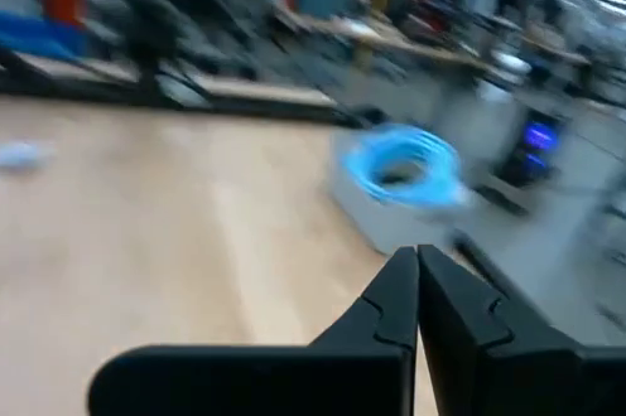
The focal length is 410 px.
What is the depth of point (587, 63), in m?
4.621
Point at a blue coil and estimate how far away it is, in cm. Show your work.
Location: (395, 145)
Edge pixels: (344, 157), (459, 171)
Apparent size = √((459 - 344)² + (171 - 157)²) = 116 px
True size ≈ 16.0 cm
Depth = focal length · true size / apparent size = 410 · 16.0 / 116 = 56.6 cm
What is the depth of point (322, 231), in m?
0.525
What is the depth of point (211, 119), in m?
0.698
